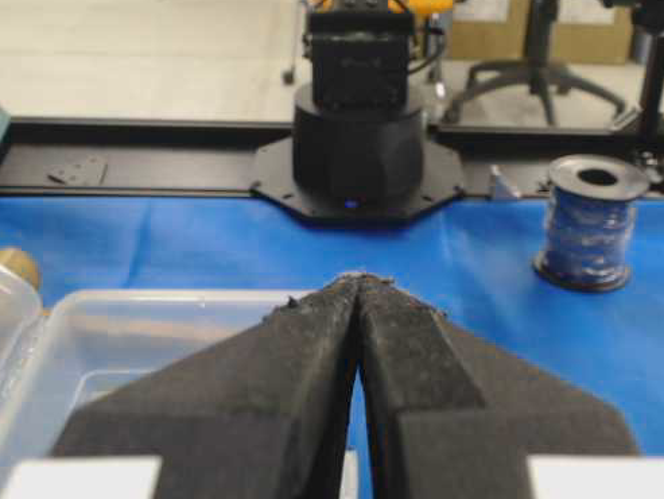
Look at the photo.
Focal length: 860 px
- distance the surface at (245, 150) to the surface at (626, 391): 669 mm
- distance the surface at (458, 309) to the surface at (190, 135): 341 mm
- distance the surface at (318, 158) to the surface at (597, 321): 524 mm
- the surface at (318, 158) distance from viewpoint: 645 mm
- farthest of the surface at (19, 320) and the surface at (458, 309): the surface at (458, 309)
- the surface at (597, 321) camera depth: 129 mm
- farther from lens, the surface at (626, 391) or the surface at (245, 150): the surface at (245, 150)
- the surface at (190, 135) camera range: 777 mm
